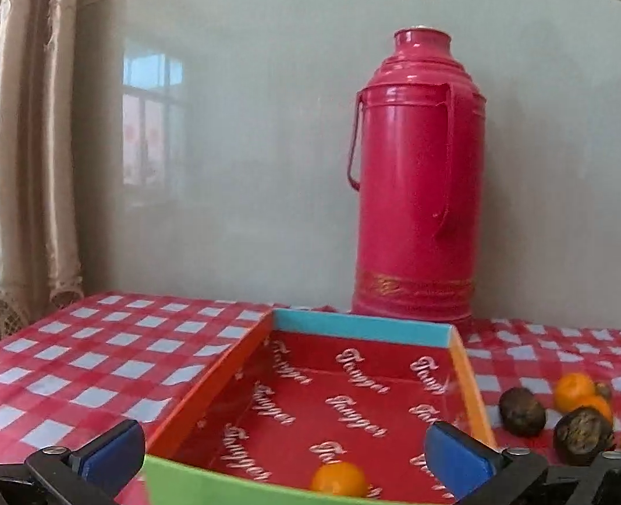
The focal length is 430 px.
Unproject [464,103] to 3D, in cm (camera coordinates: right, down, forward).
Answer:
(14.2, -14.2, 37.2)

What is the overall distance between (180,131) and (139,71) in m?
0.134

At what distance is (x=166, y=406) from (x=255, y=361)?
80 millimetres

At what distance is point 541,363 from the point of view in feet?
1.317

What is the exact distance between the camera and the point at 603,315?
0.544 meters

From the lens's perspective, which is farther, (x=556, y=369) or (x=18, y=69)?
(x=18, y=69)

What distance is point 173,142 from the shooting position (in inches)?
24.81

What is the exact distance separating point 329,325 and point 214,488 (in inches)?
9.14

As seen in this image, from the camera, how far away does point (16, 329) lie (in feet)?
1.800

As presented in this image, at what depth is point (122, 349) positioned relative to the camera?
0.417 m

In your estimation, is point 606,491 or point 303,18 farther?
point 303,18

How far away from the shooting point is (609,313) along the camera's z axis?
0.542 m

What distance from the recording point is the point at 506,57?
52.7cm

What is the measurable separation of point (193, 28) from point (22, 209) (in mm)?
384

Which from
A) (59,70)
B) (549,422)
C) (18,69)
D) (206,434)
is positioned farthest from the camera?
(59,70)

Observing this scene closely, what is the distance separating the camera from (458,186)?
40.0 centimetres

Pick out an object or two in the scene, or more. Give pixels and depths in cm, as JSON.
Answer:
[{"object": "tall ribbed red flask", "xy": [414, 179], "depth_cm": 42.6}]

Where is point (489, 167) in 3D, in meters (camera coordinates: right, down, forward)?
(0.243, -0.122, 0.555)
